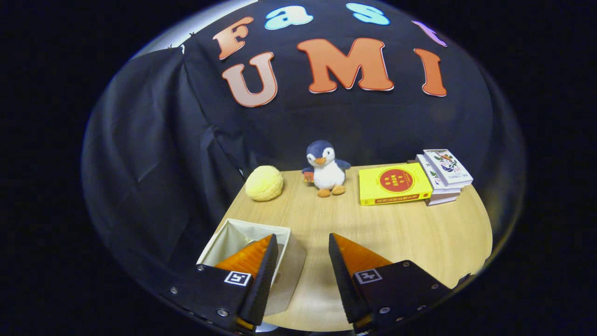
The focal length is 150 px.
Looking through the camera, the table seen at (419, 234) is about 33.7cm away.
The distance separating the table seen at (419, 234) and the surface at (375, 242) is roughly 15.6cm.
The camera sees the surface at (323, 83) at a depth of 52.2cm.
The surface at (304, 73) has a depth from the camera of 50.6cm.
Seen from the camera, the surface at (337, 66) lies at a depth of 45.1cm.
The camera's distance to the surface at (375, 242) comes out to 37.2cm.
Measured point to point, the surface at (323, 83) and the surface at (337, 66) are 10.9cm apart.
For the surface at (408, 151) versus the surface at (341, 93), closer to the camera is the surface at (341, 93).
